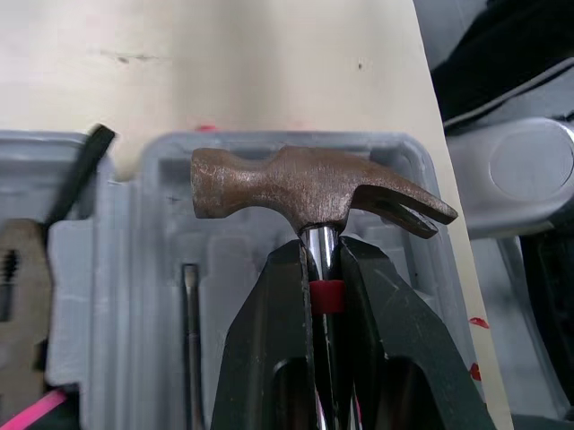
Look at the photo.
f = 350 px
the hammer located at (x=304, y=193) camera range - 10 centimetres
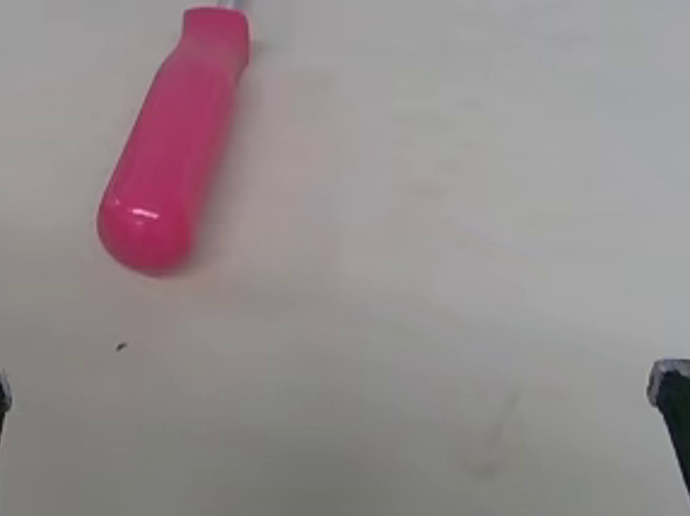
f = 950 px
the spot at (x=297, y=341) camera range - 19 centimetres
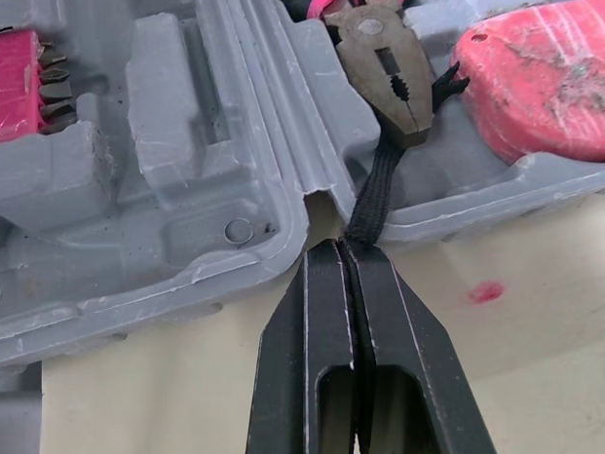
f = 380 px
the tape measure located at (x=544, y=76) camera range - 11 centimetres
